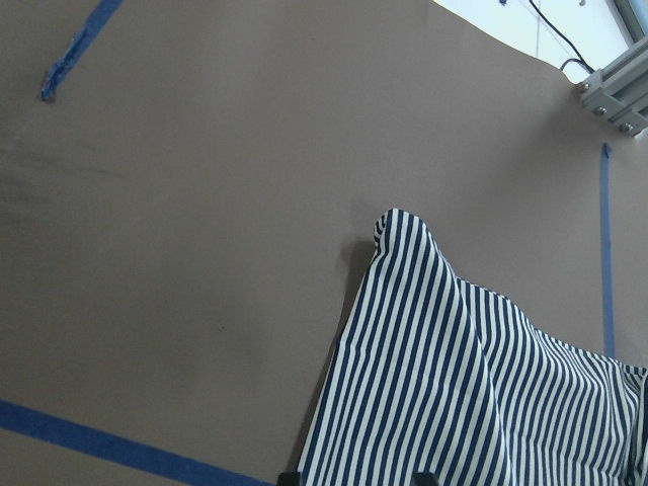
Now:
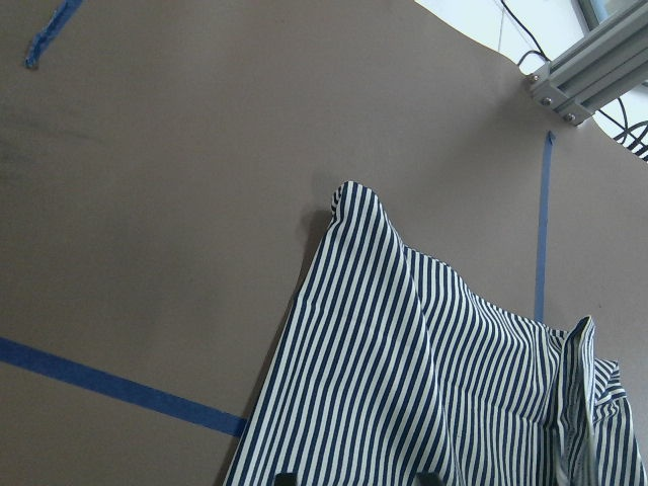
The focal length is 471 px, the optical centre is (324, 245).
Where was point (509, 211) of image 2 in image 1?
[568, 232]
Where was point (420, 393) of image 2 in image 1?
[486, 448]
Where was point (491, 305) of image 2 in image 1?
[556, 341]
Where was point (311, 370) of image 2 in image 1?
[357, 427]
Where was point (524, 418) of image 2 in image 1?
[603, 472]
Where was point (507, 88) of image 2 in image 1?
[556, 98]
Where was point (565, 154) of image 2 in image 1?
[624, 167]
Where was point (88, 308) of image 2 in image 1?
[108, 364]
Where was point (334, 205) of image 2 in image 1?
[377, 235]
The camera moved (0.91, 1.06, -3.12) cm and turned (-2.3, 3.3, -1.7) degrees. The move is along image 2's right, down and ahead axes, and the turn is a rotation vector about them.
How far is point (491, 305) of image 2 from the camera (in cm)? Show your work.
Same point in image 1: (556, 341)
Lens distortion: small
With the camera's turn undone = (556, 341) rotated by (2.3, -3.3, 1.7) degrees = (519, 325)
Shift in x = 519 - 491 = 28 px
Pixels from centre = 519 - 324 = 195 px
Depth = (focal length * move right - pixels from centre * move ahead) / shift = (471 * 0.91 - 195 * (-3.12)) / 28 = (428.61 - (-608.4)) / 28 = 1037.01 / 28 = 37.0 cm
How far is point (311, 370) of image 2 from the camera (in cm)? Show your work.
Same point in image 1: (357, 427)
Lens distortion: small
With the camera's turn undone = (357, 427) rotated by (2.3, -3.3, 1.7) degrees = (324, 406)
Shift in y = 406 - 370 = 36 px
Pixels from centre = 406 - 245 = 161 px
Depth = (focal length * move down - pixels from centre * move ahead) / shift = (471 * 1.06 - 161 * (-3.12)) / 36 = (499.26 - (-502.32)) / 36 = 1001.58 / 36 = 27.8 cm
